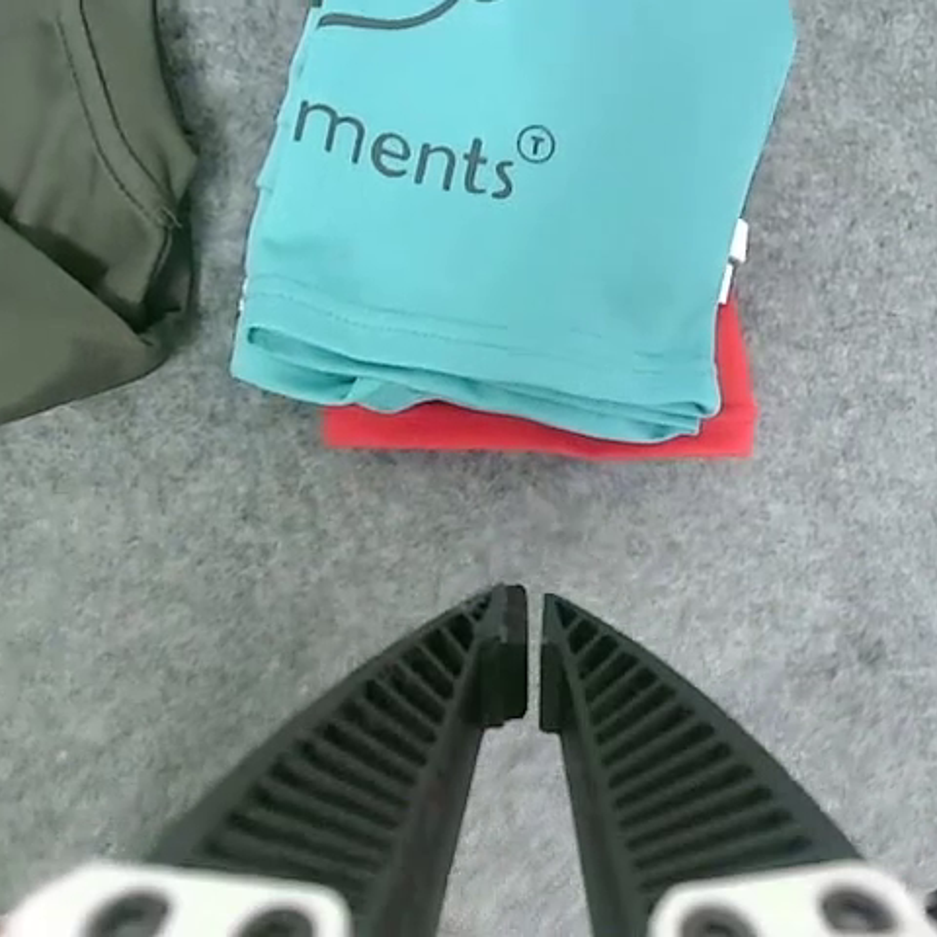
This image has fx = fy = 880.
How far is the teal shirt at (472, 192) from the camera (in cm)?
26.5
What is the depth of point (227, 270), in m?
0.281
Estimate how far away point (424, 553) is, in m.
0.298
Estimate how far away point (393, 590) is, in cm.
29.5
